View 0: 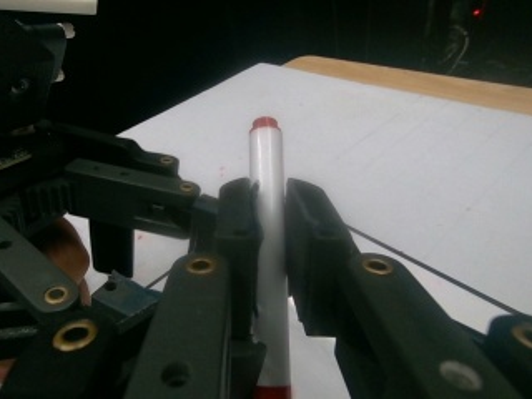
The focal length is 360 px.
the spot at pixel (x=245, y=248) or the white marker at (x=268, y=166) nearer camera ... the spot at pixel (x=245, y=248)
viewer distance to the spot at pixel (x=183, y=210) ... 4.7 inches
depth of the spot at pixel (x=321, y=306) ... 3.1 inches
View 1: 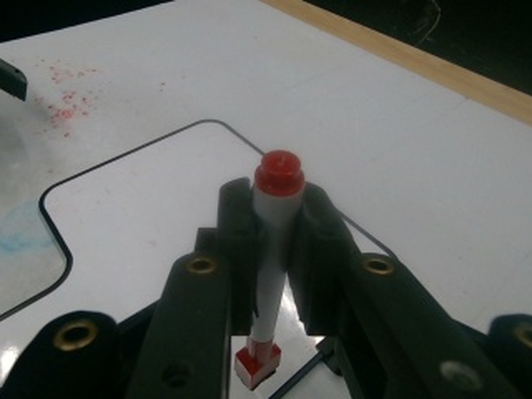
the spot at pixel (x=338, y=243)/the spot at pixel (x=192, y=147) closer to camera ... the spot at pixel (x=338, y=243)
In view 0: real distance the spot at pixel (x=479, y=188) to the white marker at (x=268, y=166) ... 9.8 inches
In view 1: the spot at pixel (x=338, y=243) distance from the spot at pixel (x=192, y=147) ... 9.2 inches
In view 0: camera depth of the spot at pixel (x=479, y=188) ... 11.4 inches
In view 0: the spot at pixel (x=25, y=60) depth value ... 4.7 inches
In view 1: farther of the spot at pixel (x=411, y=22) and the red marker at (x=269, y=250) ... the spot at pixel (x=411, y=22)
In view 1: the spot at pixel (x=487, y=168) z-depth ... 11.9 inches
